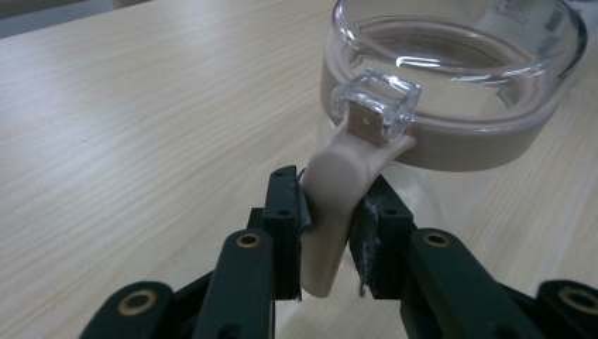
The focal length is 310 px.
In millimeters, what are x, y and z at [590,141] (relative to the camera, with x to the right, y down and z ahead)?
(214, -20, 224)

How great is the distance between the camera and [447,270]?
2.40 inches

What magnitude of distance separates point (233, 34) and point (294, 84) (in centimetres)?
11.7

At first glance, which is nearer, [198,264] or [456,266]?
[456,266]

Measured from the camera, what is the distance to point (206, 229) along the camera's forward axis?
168 mm

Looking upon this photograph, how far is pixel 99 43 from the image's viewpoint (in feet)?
1.025

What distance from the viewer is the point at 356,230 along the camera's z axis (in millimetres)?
89

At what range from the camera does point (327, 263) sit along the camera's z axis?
0.097 m

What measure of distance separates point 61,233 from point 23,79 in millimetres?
185

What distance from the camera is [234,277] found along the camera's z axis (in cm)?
6.0

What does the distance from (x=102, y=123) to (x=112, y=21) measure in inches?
7.59

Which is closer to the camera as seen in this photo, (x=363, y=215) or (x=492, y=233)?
(x=363, y=215)

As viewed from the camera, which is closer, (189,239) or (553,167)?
(189,239)

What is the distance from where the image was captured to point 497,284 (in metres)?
0.057

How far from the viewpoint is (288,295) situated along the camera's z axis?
7.8 centimetres

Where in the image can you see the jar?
(452, 106)

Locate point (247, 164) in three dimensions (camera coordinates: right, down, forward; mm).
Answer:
(-34, -3, 201)

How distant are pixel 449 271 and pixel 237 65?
269mm
